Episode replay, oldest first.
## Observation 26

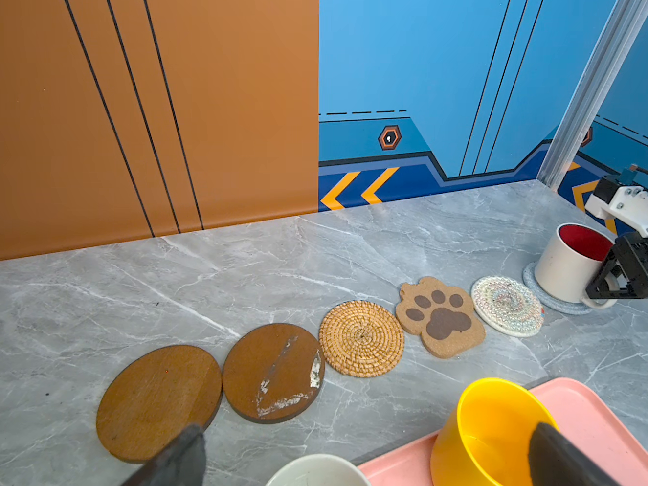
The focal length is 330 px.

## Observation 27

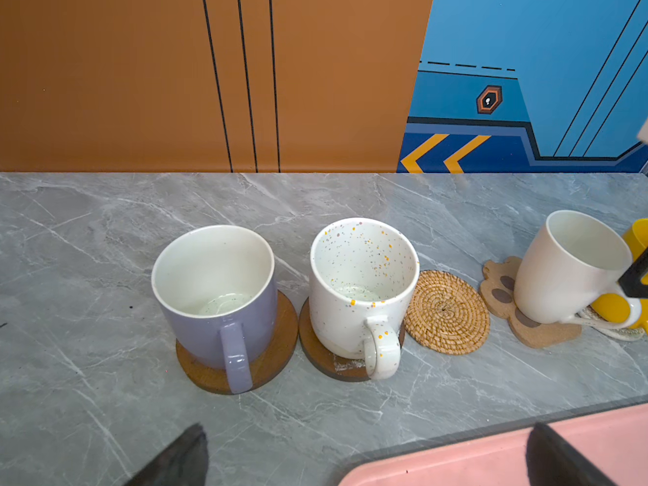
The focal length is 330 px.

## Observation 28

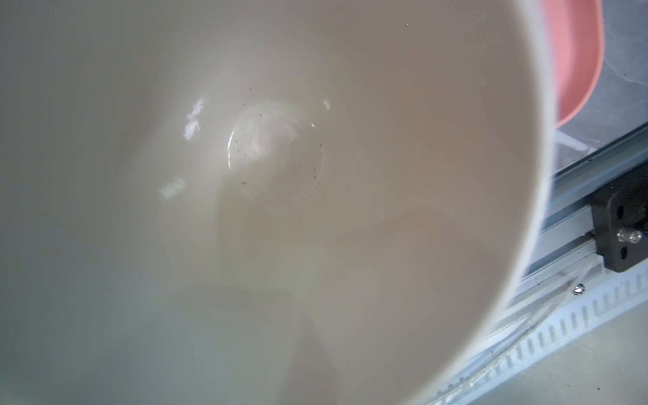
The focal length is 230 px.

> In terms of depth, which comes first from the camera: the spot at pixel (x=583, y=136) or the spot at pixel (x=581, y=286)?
spot at pixel (x=583, y=136)
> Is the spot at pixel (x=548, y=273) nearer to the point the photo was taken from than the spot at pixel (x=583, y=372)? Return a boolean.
True
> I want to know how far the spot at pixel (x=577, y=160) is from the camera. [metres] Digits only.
0.163
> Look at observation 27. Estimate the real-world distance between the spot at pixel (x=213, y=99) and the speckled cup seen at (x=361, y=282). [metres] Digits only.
0.319
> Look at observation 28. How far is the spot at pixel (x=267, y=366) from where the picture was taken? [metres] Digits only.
0.054
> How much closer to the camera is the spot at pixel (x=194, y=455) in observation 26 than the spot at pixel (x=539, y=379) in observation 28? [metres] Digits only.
0.113
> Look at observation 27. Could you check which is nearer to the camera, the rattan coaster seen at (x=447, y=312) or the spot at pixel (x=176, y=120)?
rattan coaster seen at (x=447, y=312)
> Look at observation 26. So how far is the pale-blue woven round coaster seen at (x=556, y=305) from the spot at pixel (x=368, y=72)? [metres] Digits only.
0.439
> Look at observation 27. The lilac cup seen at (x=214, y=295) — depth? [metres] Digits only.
0.328
